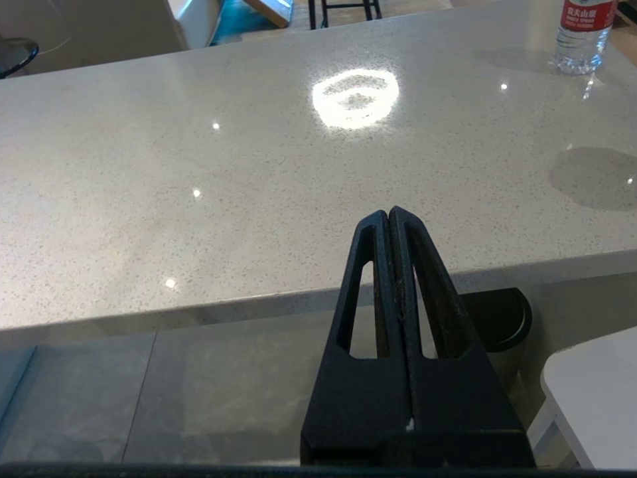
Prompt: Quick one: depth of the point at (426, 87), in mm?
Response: 624 mm.

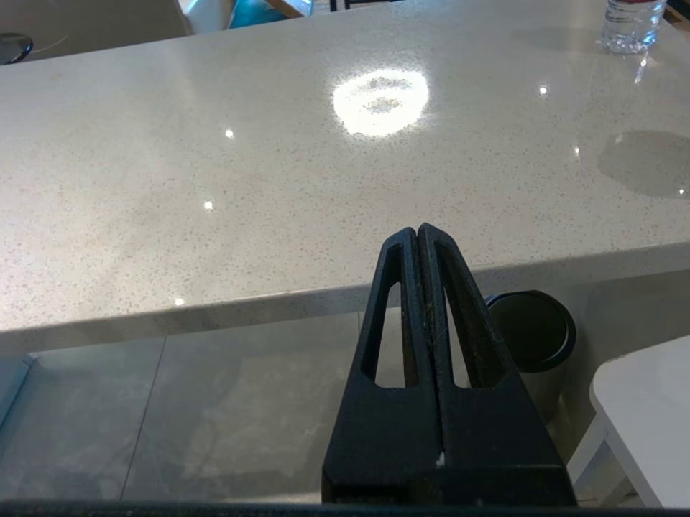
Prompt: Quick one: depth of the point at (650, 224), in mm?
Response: 389 mm.

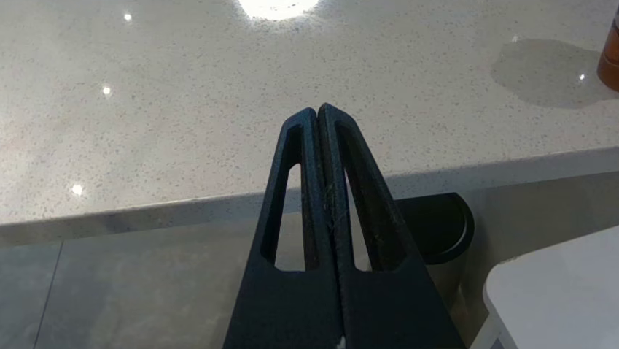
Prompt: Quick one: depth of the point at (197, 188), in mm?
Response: 422 mm.

